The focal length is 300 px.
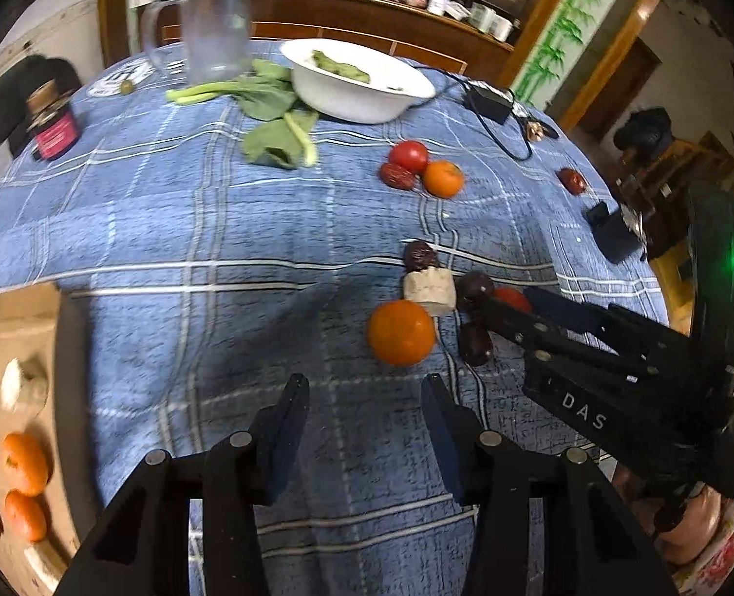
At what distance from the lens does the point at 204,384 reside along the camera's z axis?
0.400 ft

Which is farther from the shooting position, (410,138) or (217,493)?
(410,138)

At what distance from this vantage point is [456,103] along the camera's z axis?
1.108ft

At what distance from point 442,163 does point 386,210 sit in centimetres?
6.6

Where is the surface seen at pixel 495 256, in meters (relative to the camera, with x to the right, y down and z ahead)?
(0.097, -0.032, 0.210)

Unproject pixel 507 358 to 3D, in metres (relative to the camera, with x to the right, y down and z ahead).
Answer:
(0.090, 0.038, 0.174)

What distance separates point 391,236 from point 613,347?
161 mm

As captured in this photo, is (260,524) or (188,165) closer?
(260,524)

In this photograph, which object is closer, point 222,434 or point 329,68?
point 222,434

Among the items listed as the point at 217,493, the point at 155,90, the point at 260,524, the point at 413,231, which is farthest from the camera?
the point at 155,90

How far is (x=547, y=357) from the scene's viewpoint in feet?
0.322

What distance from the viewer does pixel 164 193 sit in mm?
166

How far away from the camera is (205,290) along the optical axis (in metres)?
0.147

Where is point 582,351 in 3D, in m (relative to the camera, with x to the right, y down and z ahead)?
(0.090, 0.022, 0.100)

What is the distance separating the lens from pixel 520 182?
238 millimetres

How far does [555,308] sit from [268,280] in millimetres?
177

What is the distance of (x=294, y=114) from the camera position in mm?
230

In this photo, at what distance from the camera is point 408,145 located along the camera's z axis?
0.216 m

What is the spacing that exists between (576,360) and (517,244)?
5.65 inches

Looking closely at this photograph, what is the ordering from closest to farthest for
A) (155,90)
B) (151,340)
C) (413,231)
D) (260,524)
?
1. (260,524)
2. (151,340)
3. (413,231)
4. (155,90)

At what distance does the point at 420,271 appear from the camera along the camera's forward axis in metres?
0.161

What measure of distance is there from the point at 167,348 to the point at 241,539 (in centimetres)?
11.9

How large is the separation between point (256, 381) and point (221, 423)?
2.8 cm
